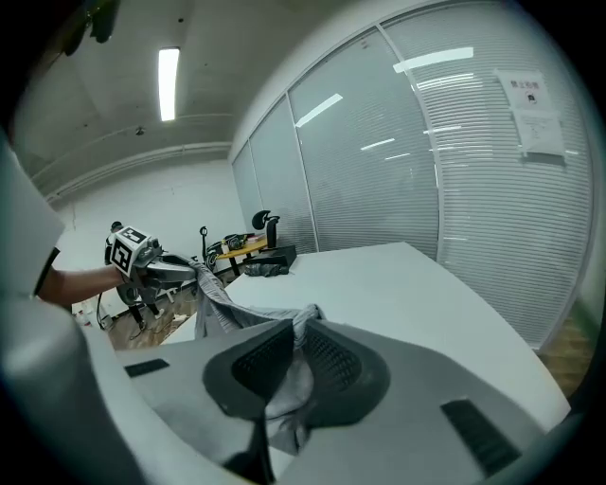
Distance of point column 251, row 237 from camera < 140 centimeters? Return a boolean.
false
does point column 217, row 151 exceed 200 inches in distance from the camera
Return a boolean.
false
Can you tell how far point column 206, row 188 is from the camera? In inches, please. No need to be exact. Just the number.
101
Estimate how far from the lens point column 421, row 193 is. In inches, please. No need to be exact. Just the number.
27
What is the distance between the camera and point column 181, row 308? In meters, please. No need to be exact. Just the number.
1.73
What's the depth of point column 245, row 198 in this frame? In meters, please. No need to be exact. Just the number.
2.63
